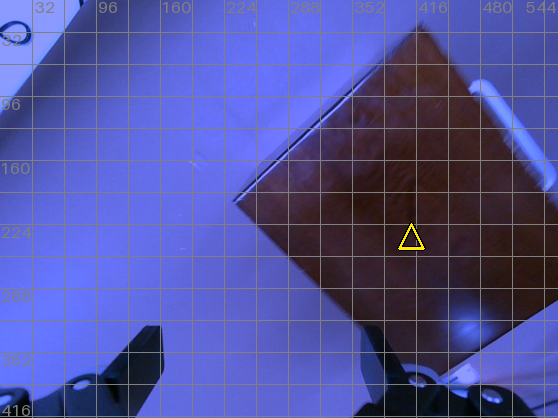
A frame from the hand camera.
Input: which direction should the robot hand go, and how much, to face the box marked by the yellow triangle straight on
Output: 0.153 metres right and 0.018 metres up
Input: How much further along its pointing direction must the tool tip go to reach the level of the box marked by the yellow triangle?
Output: 0.211 metres
